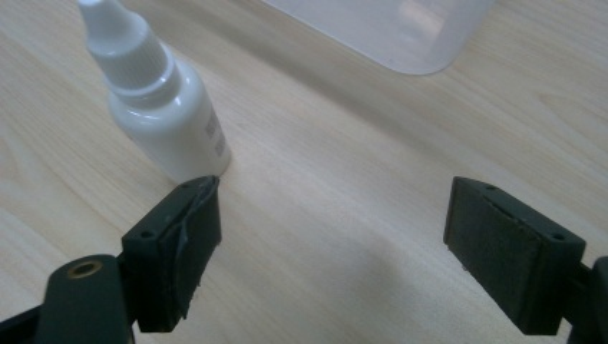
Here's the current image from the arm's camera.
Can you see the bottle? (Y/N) Y
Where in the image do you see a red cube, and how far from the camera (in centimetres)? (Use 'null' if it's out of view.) null
